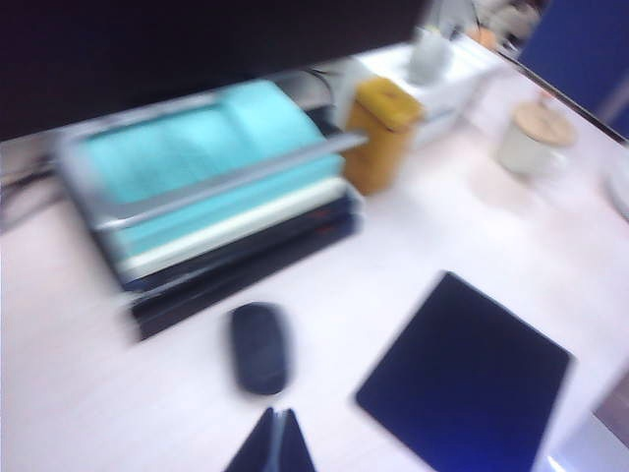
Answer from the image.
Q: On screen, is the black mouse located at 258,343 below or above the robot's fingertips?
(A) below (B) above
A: B
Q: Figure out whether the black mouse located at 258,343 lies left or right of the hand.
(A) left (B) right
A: A
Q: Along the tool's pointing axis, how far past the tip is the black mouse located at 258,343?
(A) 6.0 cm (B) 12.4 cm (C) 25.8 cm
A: C
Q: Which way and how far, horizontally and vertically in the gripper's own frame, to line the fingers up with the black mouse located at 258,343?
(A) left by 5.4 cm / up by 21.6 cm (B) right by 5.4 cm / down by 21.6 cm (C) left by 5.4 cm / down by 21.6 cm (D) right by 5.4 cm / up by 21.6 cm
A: C
